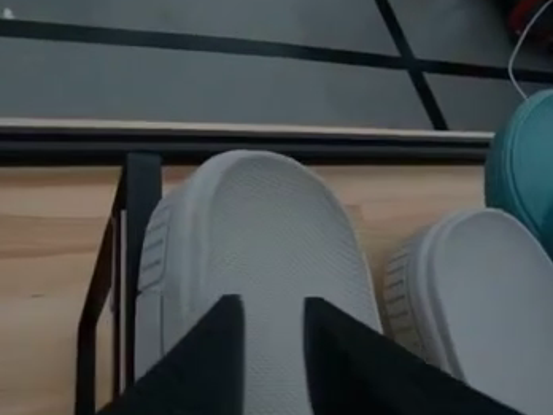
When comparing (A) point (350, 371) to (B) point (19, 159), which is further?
(B) point (19, 159)

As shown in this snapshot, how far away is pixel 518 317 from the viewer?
0.634ft

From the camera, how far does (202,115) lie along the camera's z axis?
1624 mm

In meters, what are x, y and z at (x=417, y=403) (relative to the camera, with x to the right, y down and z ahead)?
(0.017, 0.024, 0.063)

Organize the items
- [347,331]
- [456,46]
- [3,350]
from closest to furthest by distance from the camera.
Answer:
[347,331] → [3,350] → [456,46]

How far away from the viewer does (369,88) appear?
2002 millimetres

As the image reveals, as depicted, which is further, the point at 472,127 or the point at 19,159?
the point at 472,127

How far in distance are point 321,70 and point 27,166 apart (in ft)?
5.62

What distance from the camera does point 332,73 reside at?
77.25 inches

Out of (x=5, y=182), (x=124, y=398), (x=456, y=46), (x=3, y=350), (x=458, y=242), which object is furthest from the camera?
(x=456, y=46)

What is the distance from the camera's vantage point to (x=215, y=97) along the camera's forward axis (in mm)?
1681

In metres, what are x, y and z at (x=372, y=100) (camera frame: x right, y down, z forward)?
(0.349, -0.391, 1.967)

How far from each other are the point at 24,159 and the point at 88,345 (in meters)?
0.14

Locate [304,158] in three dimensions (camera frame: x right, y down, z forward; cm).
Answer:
(2.2, -4.0, 43.3)

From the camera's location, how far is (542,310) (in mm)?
201

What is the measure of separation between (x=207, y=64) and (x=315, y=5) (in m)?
0.65

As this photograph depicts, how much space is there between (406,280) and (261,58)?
1766 mm

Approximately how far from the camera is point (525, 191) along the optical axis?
24.0cm

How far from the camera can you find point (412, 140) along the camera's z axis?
1.583ft

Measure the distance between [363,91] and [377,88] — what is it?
0.252 ft

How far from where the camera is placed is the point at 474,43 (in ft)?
8.01

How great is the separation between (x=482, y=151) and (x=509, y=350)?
0.37m

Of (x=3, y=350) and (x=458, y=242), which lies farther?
(x=3, y=350)
